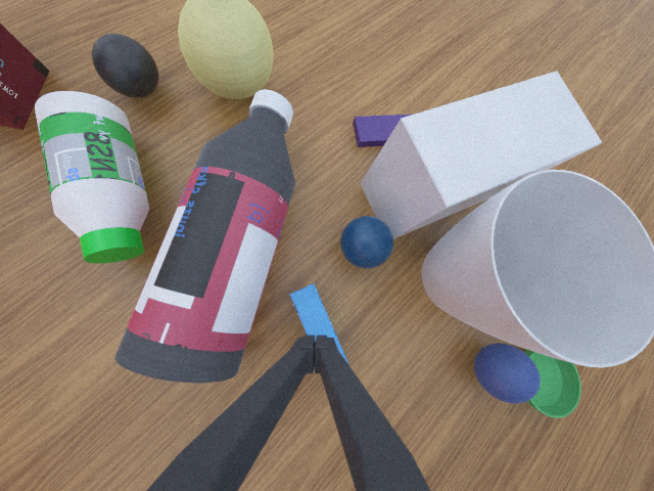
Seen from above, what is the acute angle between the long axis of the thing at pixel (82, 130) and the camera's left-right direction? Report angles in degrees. 71
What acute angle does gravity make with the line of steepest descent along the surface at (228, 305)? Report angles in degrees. 52
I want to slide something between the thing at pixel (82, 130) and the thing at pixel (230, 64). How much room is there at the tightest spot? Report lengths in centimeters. 5.7
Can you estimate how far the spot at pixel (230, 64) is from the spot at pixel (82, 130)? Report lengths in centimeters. 10.0
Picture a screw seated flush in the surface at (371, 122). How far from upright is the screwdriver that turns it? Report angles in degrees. 0
